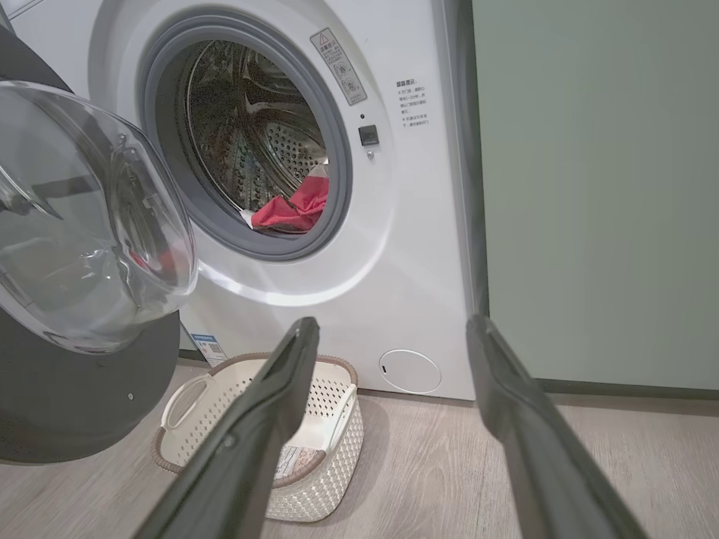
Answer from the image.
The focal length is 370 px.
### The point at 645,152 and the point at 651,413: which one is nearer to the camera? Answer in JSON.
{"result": "point at 645,152"}

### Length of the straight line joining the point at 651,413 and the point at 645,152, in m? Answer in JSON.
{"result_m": 0.467}

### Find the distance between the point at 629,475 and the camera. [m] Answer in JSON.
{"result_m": 0.498}

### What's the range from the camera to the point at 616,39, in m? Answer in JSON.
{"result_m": 0.344}

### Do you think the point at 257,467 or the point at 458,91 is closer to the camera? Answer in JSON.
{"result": "point at 257,467"}

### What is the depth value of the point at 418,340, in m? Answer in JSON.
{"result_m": 0.619}

